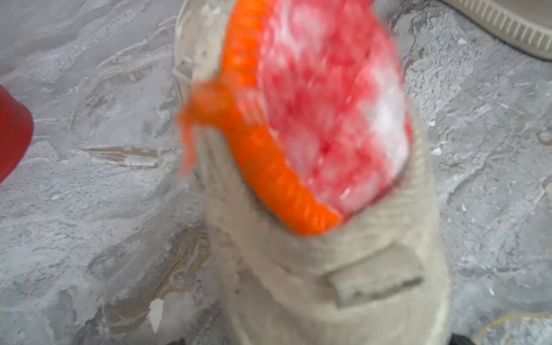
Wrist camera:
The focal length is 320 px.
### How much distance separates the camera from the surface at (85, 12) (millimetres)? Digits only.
295

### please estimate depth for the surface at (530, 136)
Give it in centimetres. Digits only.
16.0

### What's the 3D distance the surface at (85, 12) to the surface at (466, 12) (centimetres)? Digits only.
30.5

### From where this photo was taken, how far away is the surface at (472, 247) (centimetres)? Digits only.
13.7

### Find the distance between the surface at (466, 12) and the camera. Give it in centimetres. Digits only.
21.2

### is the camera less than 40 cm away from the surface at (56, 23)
Yes

